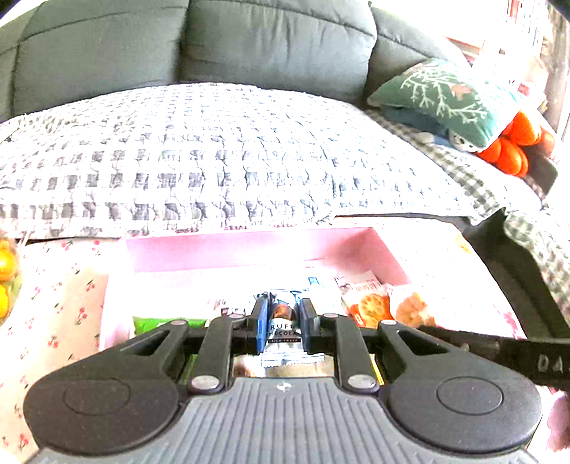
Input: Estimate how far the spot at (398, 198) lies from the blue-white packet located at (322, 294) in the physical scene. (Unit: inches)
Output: 8.5
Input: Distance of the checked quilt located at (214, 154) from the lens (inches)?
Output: 11.2
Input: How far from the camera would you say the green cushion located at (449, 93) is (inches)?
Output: 19.7
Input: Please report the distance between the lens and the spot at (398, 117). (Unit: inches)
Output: 26.1
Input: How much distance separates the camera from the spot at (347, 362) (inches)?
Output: 2.7
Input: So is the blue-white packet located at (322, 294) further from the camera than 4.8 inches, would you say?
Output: Yes.
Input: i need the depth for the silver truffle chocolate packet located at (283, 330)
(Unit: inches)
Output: 5.1
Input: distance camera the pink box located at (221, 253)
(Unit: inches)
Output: 9.4
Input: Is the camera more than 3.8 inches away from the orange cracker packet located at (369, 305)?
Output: Yes.
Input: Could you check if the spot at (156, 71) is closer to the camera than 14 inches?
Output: No.
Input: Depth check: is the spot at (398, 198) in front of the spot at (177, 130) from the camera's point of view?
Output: No.
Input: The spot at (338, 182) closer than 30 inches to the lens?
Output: Yes.
